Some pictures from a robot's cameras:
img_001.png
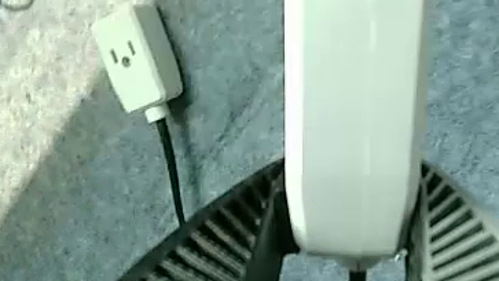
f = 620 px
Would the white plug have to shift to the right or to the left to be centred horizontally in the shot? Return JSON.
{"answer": "right"}
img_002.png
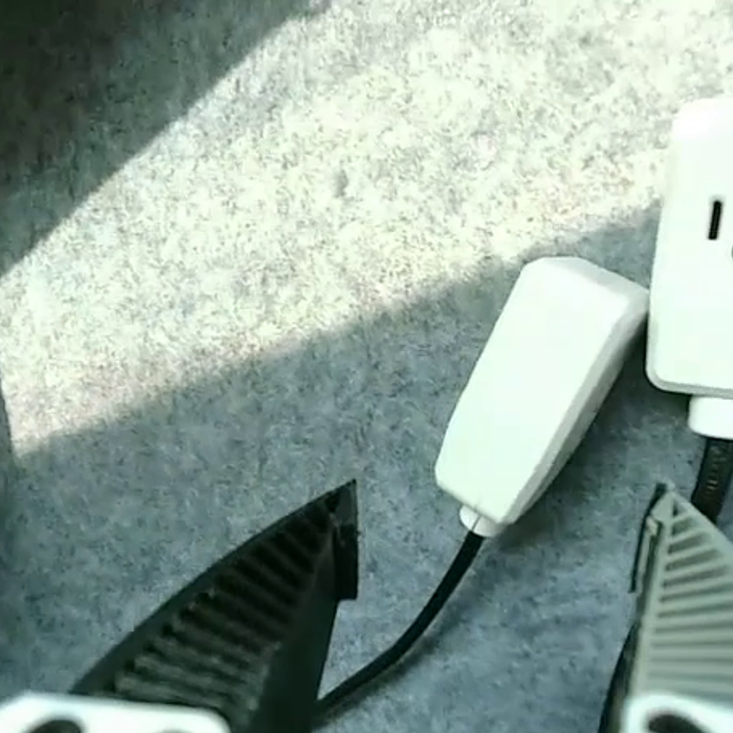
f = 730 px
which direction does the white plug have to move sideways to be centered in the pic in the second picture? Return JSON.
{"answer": "left"}
